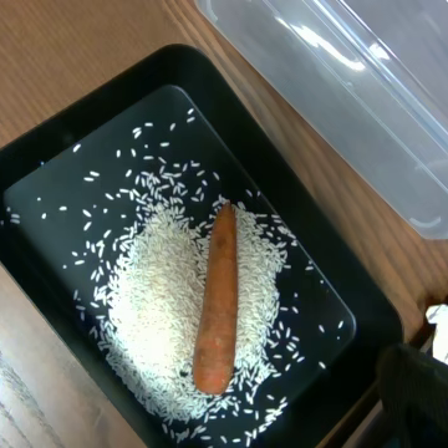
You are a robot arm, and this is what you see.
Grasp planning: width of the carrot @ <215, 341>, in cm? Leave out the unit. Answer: 2.2
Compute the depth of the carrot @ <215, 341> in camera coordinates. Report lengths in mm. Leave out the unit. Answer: 264
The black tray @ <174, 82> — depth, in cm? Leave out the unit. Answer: 30.3
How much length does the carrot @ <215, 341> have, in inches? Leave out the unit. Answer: 5.2
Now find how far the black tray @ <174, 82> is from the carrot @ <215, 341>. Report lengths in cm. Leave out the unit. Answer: 18.9
